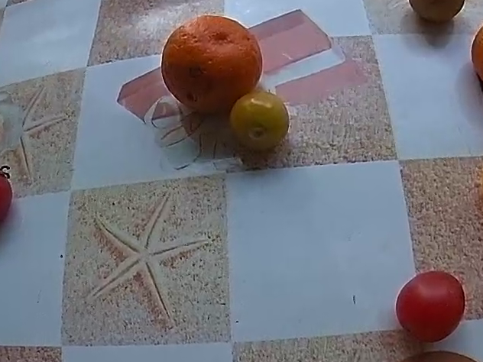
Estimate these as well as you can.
Where along the depth axis is the red tomato located at [433, 298], counting from the camera? In mm, please. Say it as you would aloud.
Answer:
one hundred forty-two millimetres
In the real world, how wide is the red tomato located at [433, 298]? In mm, please. Say it as you would aloud.
Answer:
twenty-three millimetres
